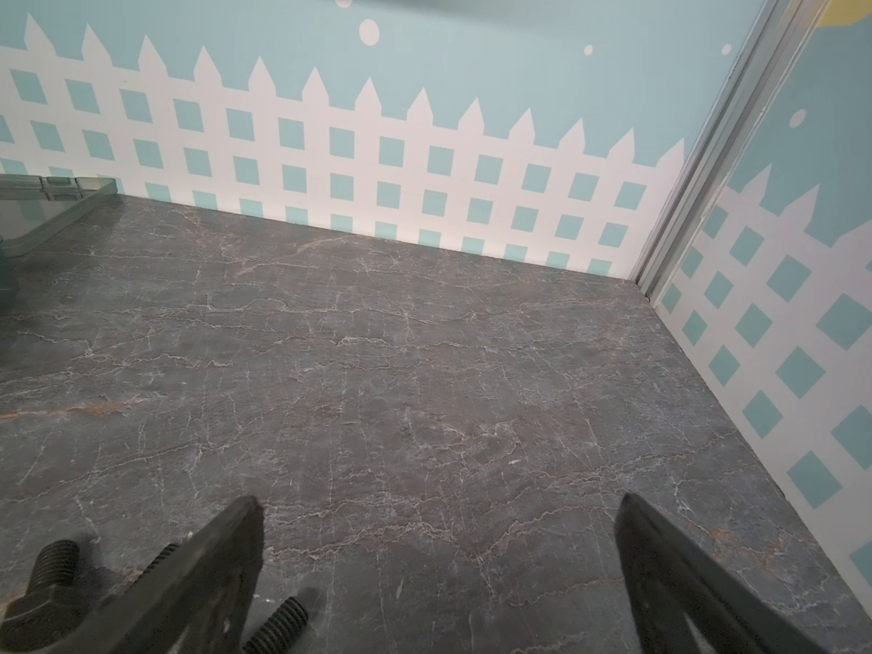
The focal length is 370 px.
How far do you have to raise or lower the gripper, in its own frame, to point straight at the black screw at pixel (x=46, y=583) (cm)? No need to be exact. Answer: Shift 7 cm down.
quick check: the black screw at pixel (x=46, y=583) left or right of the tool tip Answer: Left, that's it.
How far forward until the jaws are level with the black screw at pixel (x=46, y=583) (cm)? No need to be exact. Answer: Approx. 3 cm.
